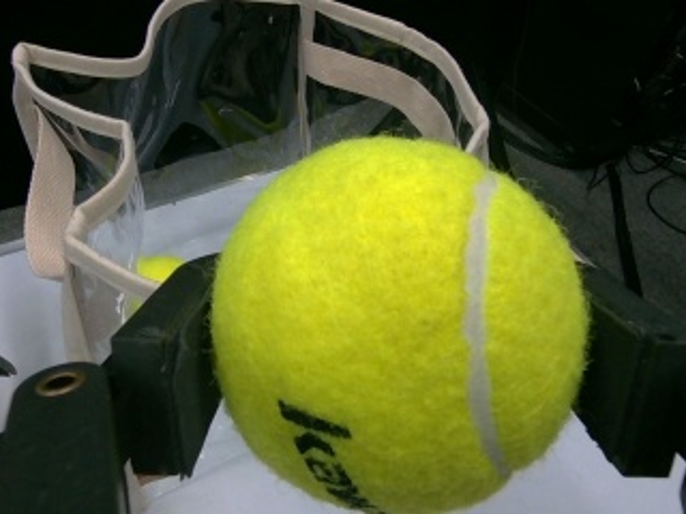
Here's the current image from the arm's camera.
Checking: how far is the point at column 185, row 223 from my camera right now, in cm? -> About 45.0 cm.
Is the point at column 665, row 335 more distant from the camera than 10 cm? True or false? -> False.
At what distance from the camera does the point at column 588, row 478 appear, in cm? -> About 31.5 cm.
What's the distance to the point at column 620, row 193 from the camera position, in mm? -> About 1450 mm.
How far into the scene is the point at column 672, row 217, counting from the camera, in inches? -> About 55.2 in.
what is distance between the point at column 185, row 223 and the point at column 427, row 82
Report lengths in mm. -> About 268 mm.
